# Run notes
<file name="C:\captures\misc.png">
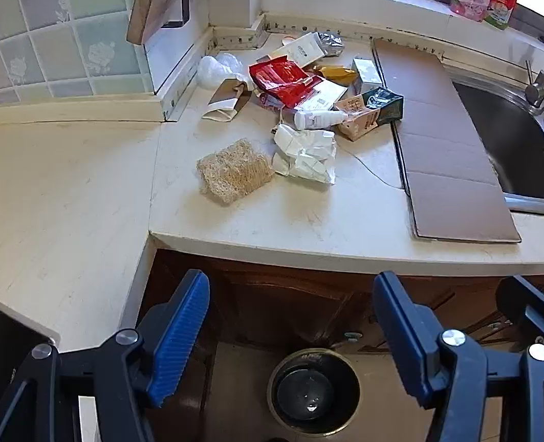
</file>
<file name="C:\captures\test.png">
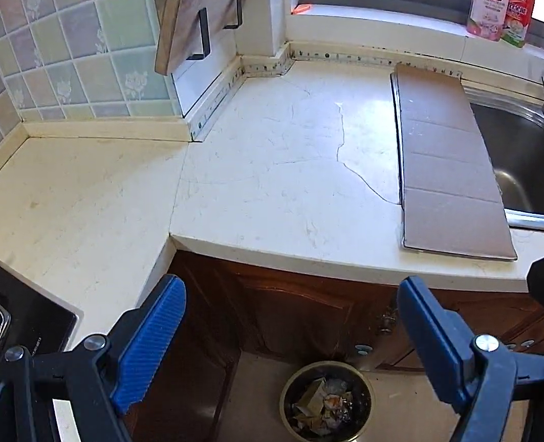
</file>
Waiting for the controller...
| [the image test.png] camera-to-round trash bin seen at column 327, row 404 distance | 886 millimeters |
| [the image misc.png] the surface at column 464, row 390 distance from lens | 64 millimeters |
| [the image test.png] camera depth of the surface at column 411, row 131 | 530 millimeters |
